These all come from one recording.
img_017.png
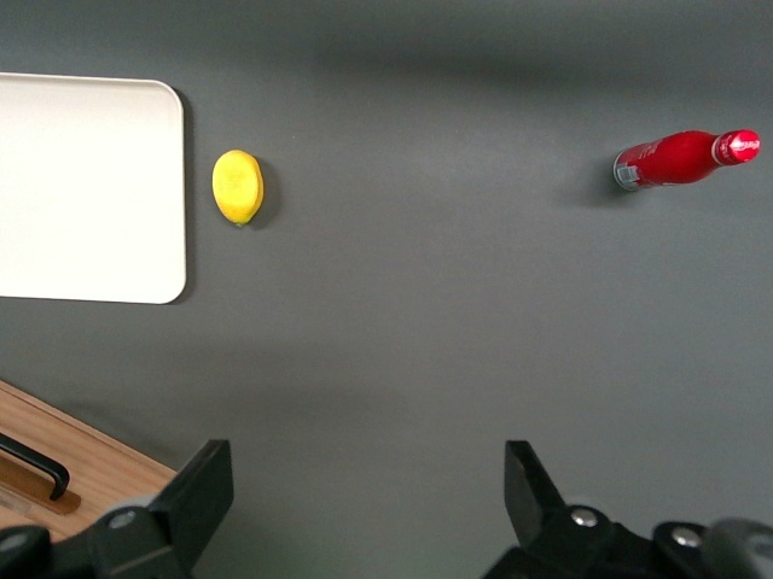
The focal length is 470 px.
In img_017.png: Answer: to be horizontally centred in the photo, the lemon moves right.
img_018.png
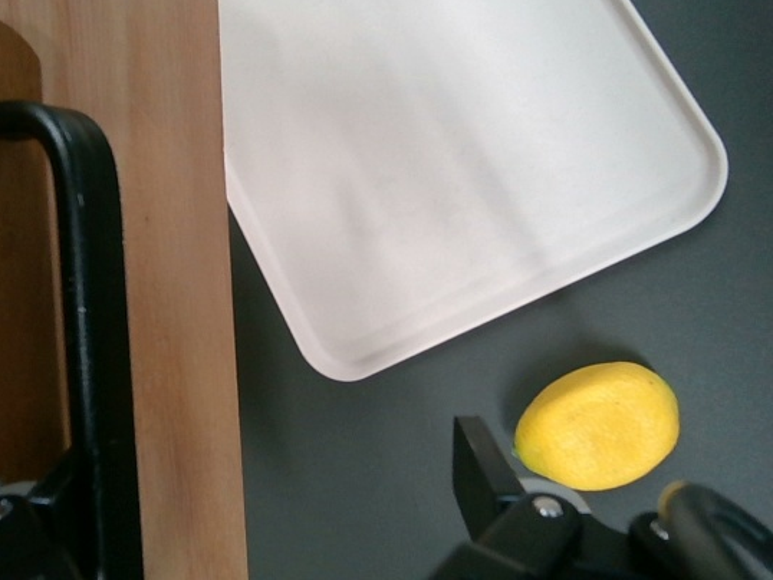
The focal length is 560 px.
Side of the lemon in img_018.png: right.
